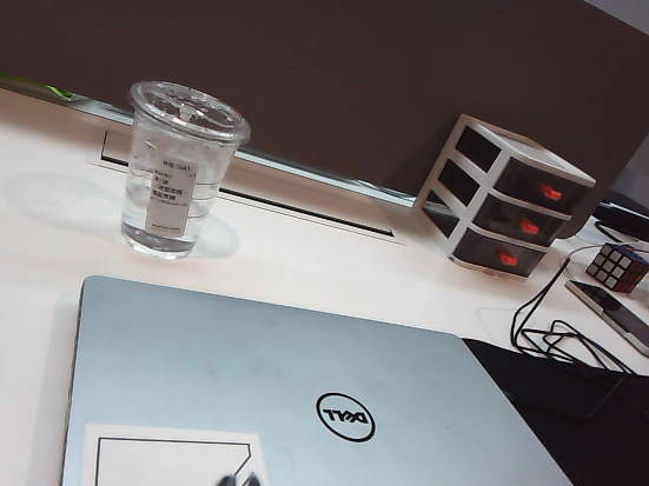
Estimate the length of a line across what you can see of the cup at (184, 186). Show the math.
Physical size ≈ 13.7 cm
Opposite edges: (179, 257), (191, 89)
Size in pixels = sqrt((191 - 179)^2 + (257 - 89)^2) = 168 px
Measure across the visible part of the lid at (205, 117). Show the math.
Physical size ≈ 9.2 cm
Opposite edges: (132, 86), (248, 136)
Size in pixels = sqrt((248 - 132)^2 + (136 - 86)^2) = 126 px
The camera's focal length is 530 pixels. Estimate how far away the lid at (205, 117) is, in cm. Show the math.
Depth = focal length * physical size / size in pixels = 530 * 9.2 / 126 = 38.7 cm
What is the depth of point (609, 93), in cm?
77.9
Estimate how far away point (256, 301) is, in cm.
40.3
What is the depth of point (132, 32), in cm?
61.4
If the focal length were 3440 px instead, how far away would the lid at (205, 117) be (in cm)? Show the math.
Depth = focal length * physical size / size in pixels = 3440 * 9.2 / 126 = 251.2 cm
